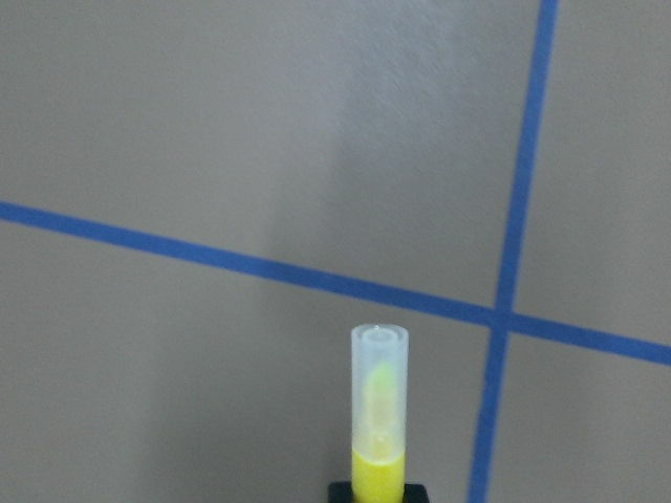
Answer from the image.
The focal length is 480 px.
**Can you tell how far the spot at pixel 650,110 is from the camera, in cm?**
Roughly 26cm.

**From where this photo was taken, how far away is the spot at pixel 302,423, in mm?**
Roughly 249mm.

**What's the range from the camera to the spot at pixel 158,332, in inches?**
Roughly 10in.

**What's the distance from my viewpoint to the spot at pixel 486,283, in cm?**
Roughly 25cm.

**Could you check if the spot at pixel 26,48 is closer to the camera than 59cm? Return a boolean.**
True

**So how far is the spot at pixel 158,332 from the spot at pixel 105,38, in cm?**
Roughly 16cm.

